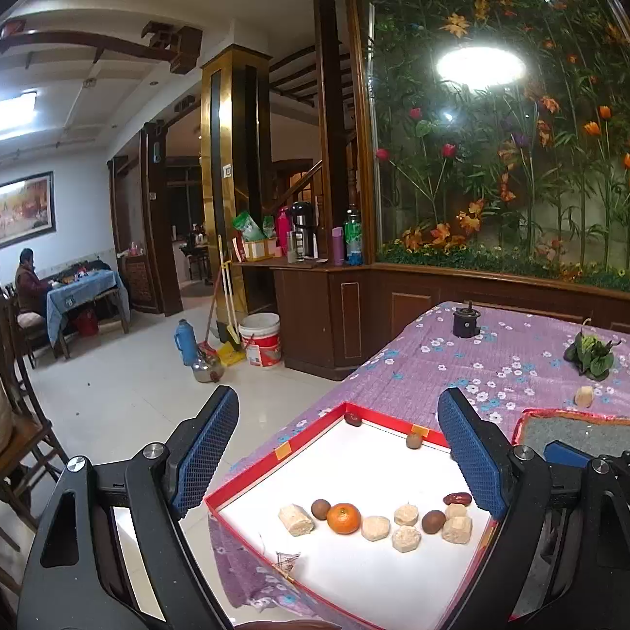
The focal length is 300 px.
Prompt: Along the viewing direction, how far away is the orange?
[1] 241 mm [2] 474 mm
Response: 1

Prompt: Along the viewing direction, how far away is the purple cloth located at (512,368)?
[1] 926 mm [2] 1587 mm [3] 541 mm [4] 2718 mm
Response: 3

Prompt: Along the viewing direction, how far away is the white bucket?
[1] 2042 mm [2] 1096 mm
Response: 1

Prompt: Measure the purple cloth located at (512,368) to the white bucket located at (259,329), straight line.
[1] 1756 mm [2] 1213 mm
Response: 1

